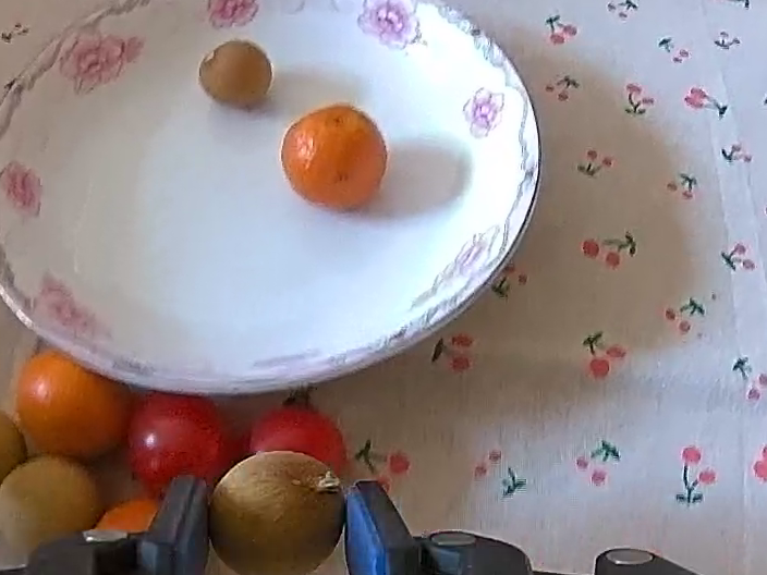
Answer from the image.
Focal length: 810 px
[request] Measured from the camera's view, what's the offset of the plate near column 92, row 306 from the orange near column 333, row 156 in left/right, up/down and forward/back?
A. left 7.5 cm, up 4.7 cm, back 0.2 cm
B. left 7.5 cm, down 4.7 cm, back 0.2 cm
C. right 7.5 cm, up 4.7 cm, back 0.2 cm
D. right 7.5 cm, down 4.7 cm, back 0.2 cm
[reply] B.
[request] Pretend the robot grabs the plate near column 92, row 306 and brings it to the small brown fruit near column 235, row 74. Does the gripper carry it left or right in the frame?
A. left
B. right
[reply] B.
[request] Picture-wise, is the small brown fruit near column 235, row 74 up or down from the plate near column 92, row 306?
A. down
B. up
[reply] B.
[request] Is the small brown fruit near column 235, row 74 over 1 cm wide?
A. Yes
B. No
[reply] A.
